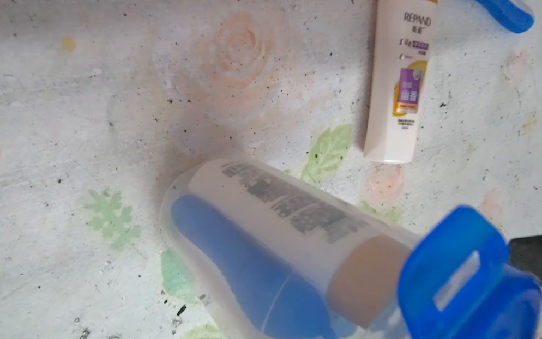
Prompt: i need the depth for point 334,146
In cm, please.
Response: 25.7

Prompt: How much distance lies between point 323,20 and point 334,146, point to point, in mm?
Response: 78

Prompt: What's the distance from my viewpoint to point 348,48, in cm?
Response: 24.7

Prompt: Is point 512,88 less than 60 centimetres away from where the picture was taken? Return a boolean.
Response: True

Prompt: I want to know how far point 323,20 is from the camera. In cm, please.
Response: 23.2

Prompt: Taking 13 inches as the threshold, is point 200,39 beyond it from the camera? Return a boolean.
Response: False

